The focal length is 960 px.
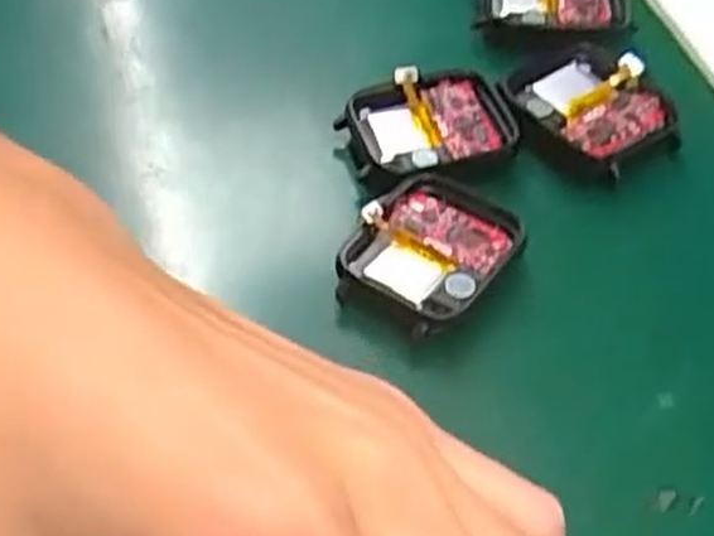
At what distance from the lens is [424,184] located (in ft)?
0.86

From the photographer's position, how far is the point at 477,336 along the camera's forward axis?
9.23 inches

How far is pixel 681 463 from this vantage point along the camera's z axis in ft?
0.73

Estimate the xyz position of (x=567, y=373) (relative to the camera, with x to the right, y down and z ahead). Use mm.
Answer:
(49, 26, 232)

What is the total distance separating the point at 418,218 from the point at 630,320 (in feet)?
0.19

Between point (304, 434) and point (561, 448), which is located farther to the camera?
point (561, 448)

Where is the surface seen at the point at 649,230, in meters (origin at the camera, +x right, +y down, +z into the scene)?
(0.076, -0.009, 0.263)

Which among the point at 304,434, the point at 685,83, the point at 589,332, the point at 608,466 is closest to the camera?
the point at 304,434

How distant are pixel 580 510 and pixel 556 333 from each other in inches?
1.79

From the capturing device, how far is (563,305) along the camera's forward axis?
0.24 metres

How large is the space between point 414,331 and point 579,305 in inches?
1.70

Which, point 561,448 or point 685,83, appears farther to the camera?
point 685,83

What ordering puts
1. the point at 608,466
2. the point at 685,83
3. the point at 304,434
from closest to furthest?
the point at 304,434, the point at 608,466, the point at 685,83

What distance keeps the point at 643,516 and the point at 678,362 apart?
43 millimetres

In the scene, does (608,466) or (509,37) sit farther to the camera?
(509,37)

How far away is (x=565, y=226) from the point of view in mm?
261

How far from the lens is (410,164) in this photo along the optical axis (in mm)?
268

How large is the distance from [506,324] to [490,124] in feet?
0.23

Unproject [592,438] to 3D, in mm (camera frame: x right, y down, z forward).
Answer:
(53, 40, 223)

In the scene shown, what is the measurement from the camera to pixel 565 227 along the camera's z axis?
0.26 m

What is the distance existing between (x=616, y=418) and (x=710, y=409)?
23 millimetres

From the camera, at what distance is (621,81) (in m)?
0.29

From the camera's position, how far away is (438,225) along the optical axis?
25.5 centimetres
